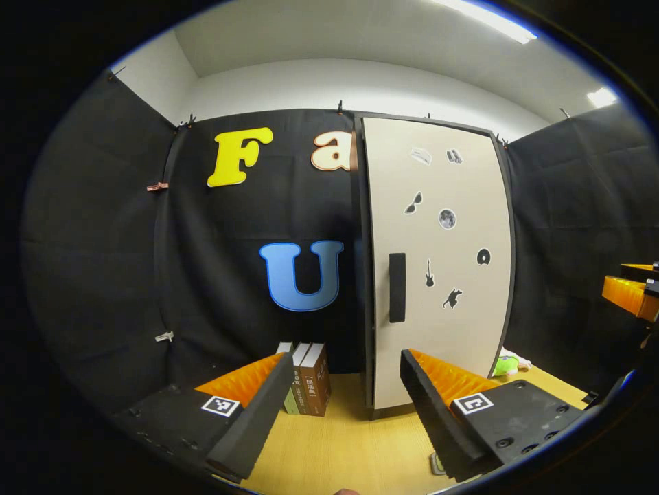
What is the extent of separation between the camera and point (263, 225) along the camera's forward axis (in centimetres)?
79.9

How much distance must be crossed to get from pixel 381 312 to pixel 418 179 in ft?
1.013

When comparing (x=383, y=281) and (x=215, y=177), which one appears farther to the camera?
(x=215, y=177)

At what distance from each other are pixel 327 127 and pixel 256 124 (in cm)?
31.8

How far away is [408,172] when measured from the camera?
399 mm

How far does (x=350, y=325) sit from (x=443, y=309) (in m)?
0.500

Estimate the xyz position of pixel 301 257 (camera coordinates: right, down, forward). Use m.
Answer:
(-0.107, 0.042, 0.814)

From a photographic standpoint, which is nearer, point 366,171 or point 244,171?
point 366,171

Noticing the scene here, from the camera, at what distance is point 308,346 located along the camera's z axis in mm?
617

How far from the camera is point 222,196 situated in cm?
76.3

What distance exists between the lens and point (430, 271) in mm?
393

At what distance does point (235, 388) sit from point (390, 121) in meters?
0.548

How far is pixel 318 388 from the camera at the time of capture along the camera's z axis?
1.602 feet

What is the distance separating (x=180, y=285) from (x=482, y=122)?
5.801 ft

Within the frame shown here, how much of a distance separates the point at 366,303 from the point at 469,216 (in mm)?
296

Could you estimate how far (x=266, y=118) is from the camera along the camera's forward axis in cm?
79.5

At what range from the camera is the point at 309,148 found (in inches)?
32.27

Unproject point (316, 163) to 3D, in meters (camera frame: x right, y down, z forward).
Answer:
(-0.055, -0.383, 0.822)

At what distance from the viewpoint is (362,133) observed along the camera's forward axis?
0.414 meters

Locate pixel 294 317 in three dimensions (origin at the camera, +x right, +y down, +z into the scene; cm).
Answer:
(-13.9, 31.0, 80.9)

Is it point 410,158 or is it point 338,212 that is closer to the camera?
point 410,158
